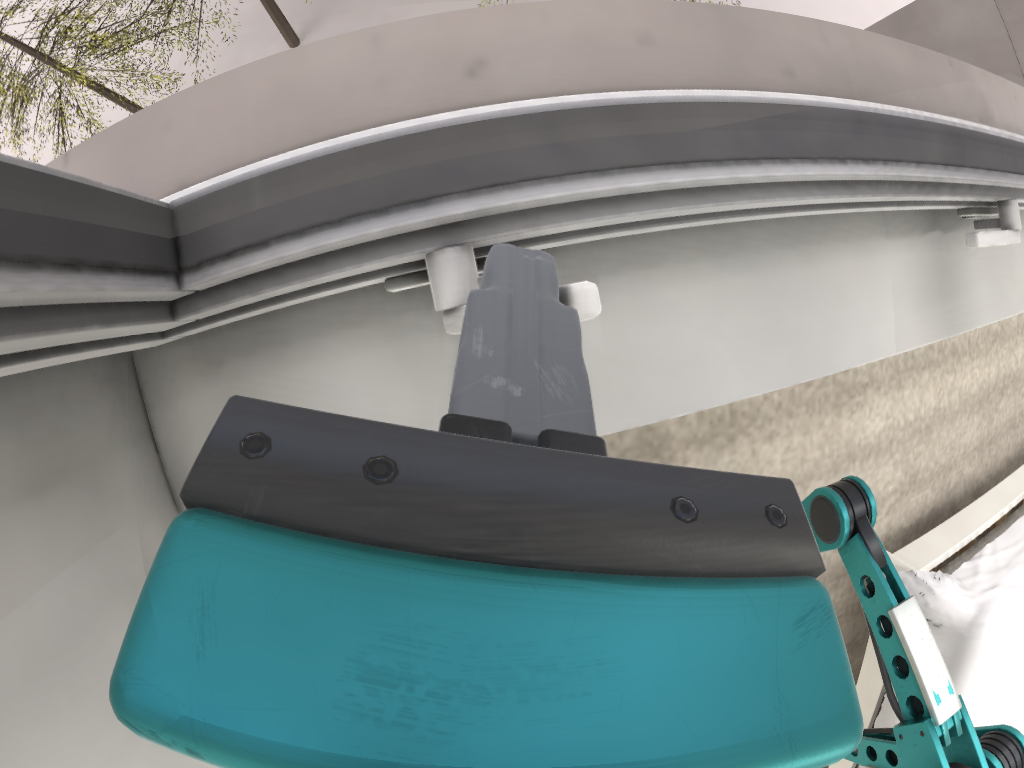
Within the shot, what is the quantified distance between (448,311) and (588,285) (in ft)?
0.276

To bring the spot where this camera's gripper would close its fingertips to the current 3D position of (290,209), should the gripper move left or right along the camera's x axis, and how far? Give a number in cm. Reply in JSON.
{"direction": "left", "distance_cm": 8.9}

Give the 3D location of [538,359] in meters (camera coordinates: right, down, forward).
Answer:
(0.006, -0.005, 0.102)

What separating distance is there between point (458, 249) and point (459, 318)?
30 mm

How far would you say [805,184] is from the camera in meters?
0.214

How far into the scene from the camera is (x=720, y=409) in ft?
2.715

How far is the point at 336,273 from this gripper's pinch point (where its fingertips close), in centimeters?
9.4

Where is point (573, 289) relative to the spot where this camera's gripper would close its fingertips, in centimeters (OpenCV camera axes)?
(1.8, 0.2, -0.7)

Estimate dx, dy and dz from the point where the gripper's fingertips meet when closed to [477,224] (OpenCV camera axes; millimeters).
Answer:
(-16, -38, 52)

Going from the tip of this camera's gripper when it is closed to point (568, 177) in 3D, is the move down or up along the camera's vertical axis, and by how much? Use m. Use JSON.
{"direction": "up", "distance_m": 0.053}

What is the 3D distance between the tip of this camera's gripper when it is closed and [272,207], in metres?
0.107

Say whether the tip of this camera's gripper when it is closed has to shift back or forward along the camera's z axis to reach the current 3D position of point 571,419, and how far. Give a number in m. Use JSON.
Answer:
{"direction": "back", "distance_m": 0.061}

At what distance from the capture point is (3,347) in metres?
0.094

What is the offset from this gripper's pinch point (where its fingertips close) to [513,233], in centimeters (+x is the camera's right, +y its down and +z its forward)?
(0.0, -3.5, 5.5)

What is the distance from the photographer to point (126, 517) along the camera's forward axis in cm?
23.0

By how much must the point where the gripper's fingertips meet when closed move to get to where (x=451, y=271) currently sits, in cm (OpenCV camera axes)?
(-2.7, -1.7, 5.3)

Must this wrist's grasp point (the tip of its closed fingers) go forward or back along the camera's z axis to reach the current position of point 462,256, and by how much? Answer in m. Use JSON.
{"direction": "forward", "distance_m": 0.054}

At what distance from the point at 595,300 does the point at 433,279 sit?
0.087m

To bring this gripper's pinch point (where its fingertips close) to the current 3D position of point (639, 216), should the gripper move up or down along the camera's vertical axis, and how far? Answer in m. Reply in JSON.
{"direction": "up", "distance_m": 0.048}

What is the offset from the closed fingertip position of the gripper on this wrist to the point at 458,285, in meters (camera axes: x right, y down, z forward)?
(-0.024, -0.011, 0.055)
